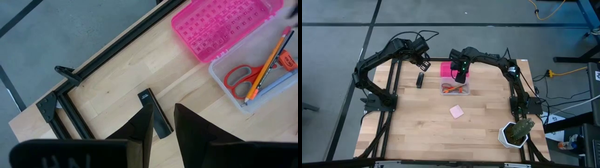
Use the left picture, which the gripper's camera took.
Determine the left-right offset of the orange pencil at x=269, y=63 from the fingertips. 25.9 cm to the right
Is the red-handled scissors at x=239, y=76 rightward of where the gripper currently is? yes
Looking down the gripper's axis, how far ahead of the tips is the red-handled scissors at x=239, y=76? 24.5 cm
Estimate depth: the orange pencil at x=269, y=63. 33.9 cm
